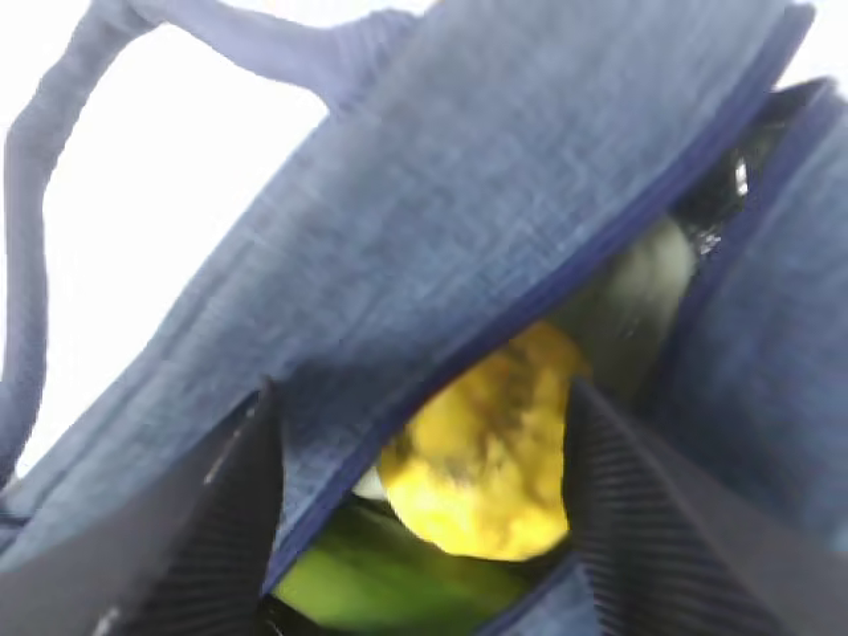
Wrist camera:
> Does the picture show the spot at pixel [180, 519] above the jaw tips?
No
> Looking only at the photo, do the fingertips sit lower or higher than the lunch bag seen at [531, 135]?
Lower
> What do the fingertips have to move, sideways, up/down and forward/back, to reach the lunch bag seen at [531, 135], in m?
Right 0.019 metres, up 0.052 metres, forward 0.010 metres
